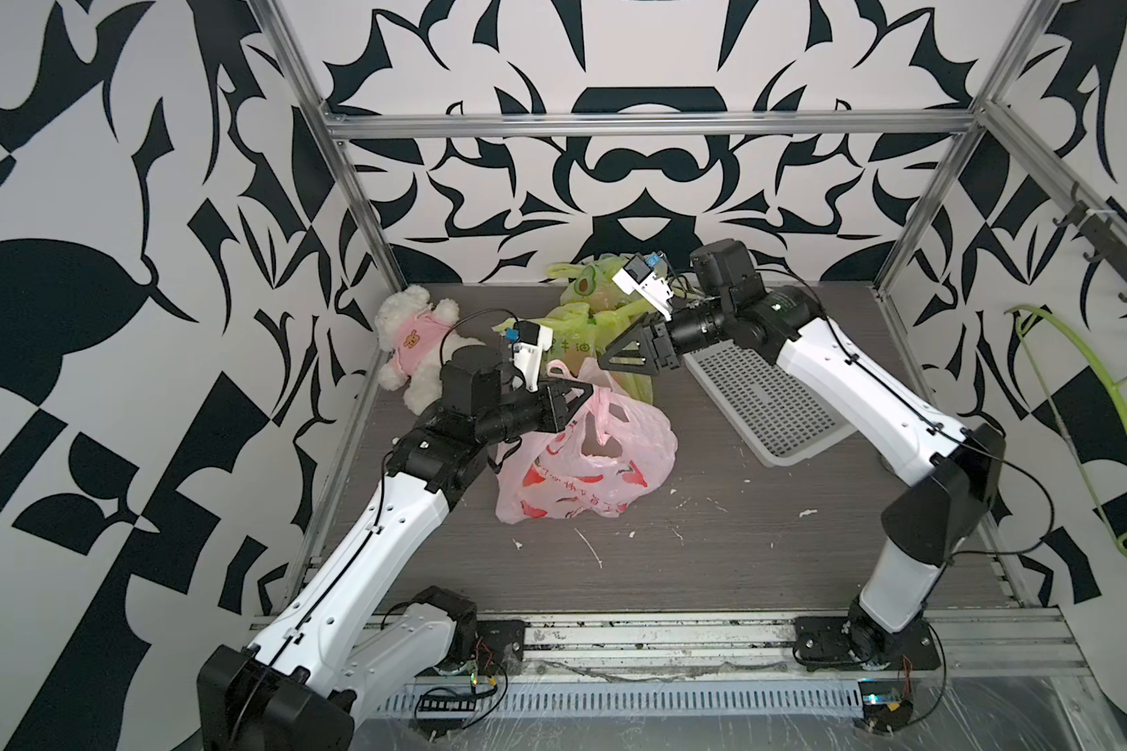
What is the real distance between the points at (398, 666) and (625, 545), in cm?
39.5
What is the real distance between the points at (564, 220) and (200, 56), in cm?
63.8
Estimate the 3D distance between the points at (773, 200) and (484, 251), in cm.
66.2
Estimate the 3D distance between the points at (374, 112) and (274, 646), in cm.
87.3
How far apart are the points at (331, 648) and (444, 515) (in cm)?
14.6
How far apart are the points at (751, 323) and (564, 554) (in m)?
0.516
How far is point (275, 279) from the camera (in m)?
0.838
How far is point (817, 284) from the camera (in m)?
1.266
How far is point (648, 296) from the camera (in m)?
0.646
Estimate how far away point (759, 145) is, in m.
0.997
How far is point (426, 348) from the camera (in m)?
1.003
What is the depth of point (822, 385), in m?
0.535
